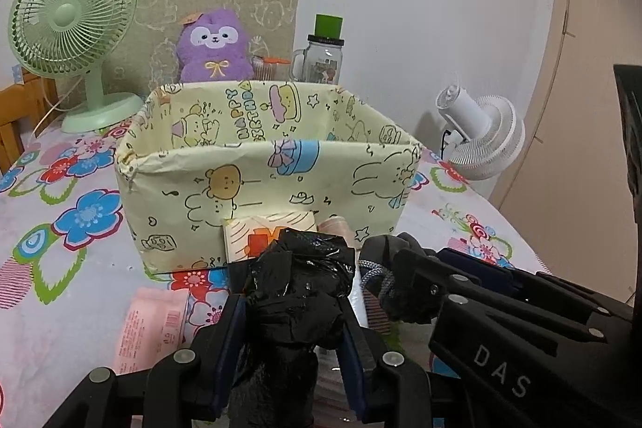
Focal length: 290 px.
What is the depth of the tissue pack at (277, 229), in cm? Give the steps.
True span ≈ 5.3 cm
Edge pixels: (224, 242), (314, 221)
Span in pixels = √((314 − 224)² + (242 − 221)²) = 92 px
Depth = focal length × true span ÷ span in pixels = 290 × 5.3 ÷ 92 = 16.7 cm
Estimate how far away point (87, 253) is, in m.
0.201
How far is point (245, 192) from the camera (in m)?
0.165
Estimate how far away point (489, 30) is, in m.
0.605
